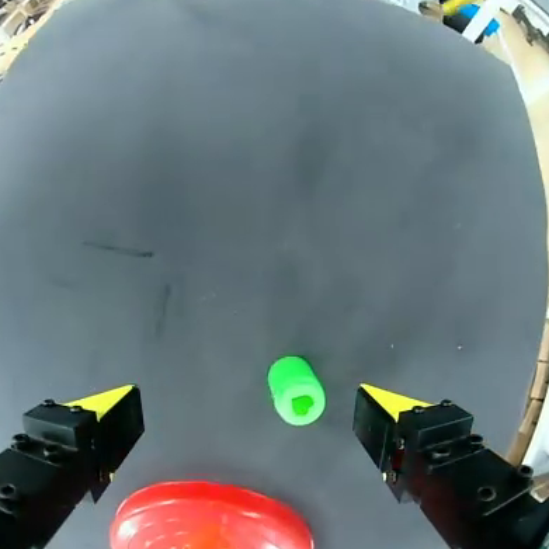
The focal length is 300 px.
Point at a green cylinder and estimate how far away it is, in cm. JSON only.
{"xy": [298, 393], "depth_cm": 13.5}
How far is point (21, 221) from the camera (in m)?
0.195
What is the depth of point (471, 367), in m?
0.180
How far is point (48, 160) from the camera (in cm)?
19.7
